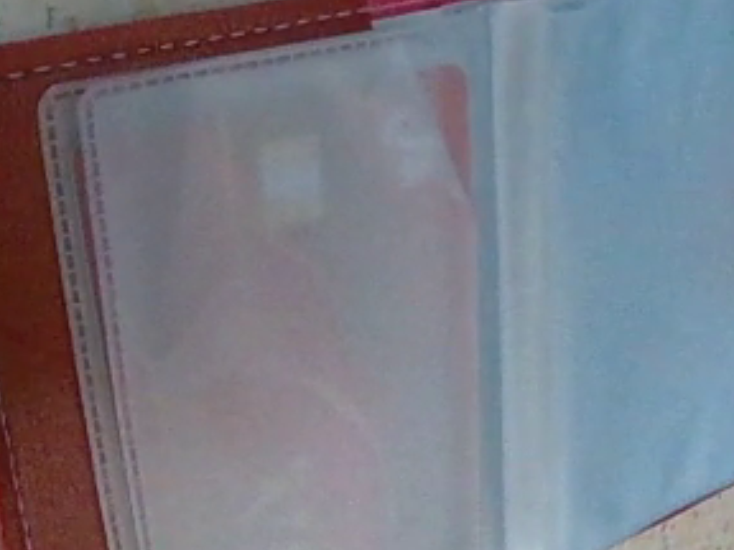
Q1. What depth would a depth sensor at the camera report for the spot at pixel [31, 182]?
A1. Around 104 mm.

Q2. Which is at a greater distance from the camera, the spot at pixel [434, 449] or the spot at pixel [14, 418]?
A2. That would be the spot at pixel [434, 449].

Q3. Which lies at the greater depth: the spot at pixel [70, 441] or the spot at pixel [396, 507]?
A3. The spot at pixel [396, 507] is farther.

Q4. Tell me the distance between the spot at pixel [14, 418] and the spot at pixel [396, 507].
A4. About 58 mm.

